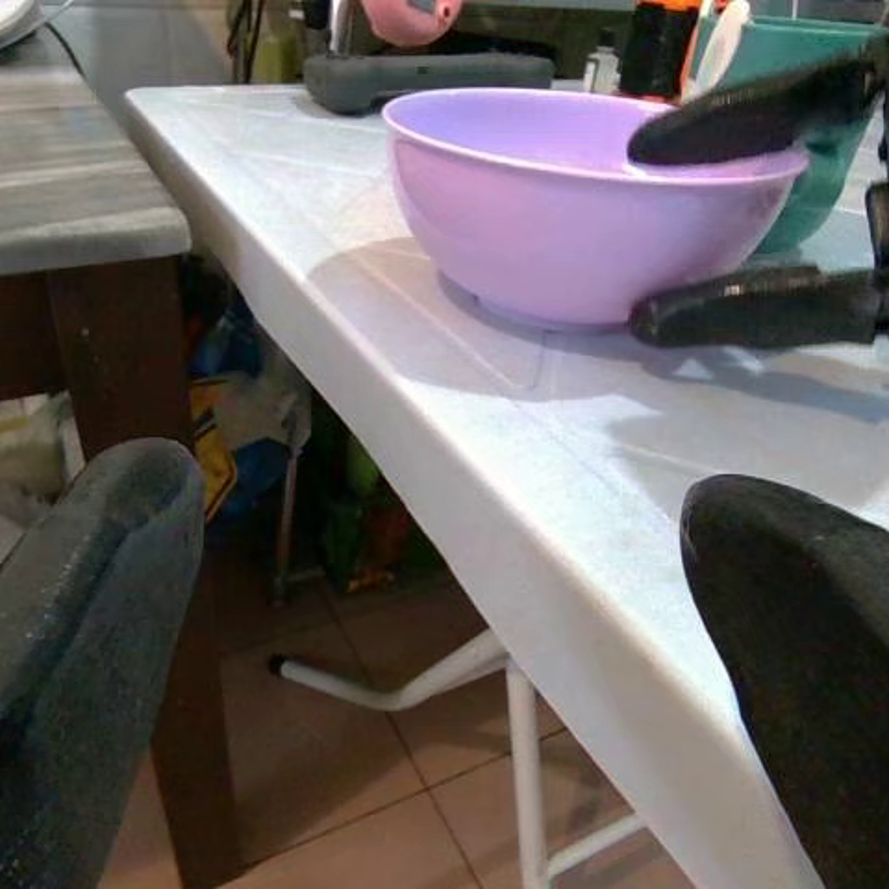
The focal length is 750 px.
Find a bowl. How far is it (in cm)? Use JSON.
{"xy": [526, 202], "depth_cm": 21.7}
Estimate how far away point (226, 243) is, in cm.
37.7
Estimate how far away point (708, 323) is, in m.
0.22
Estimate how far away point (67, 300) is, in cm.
34.8
